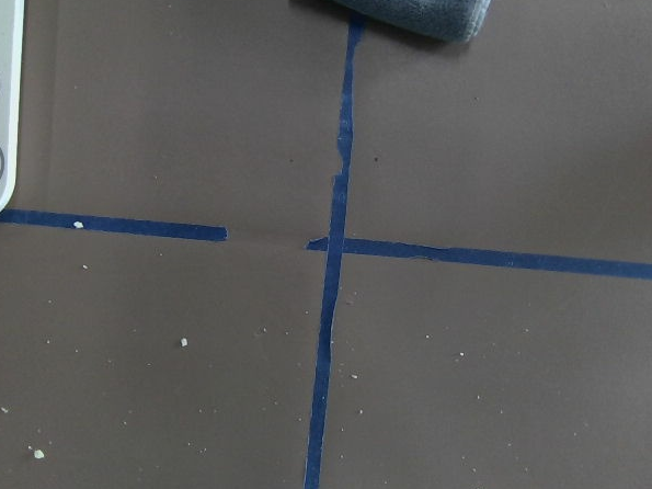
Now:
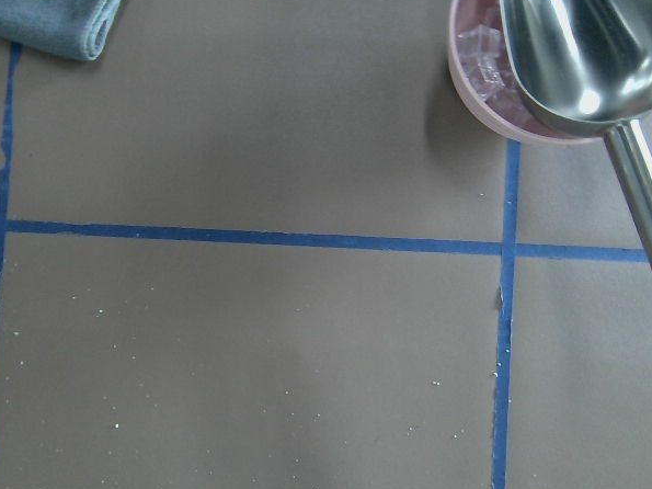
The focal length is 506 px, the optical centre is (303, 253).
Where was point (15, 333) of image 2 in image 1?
[353, 377]
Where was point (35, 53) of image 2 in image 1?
[385, 28]
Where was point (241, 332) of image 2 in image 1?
[637, 387]
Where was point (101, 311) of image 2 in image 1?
[461, 355]
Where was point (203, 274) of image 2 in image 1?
[592, 315]
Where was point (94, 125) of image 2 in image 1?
[459, 124]
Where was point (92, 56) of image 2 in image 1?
[472, 36]
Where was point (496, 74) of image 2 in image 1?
out of view
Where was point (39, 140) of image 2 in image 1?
[387, 141]
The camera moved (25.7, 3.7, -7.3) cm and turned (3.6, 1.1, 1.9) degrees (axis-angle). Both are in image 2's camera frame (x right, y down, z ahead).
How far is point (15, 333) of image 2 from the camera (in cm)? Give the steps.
Match in image 1: (353, 377)
Lens distortion: small
Corrected for the turn = (353, 377) rotated by (-3.6, -1.1, -1.9) degrees = (349, 409)
Parallax in x = 349 - 15 = 334 px
Pixels from centre = 349 - 303 = 46 px
Depth = (focal length · move right - pixels from centre · move ahead) / parallax = (506 · 25.7 - 46 · (-7.3)) / 334 = (13004.2 - (-335.8)) / 334 = 13340 / 334 = 39.9 cm
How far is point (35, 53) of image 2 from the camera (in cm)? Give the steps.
Match in image 1: (385, 28)
Lens distortion: small
Corrected for the turn = (385, 28) rotated by (-3.6, -1.1, -1.9) degrees = (366, 63)
Parallax in x = 366 - 35 = 331 px
Pixels from centre = 366 - 303 = 63 px
Depth = (focal length · move right - pixels from centre · move ahead) / parallax = (506 · 25.7 - 63 · (-7.3)) / 331 = (13004.2 - (-459.9)) / 331 = 13464.1 / 331 = 40.7 cm
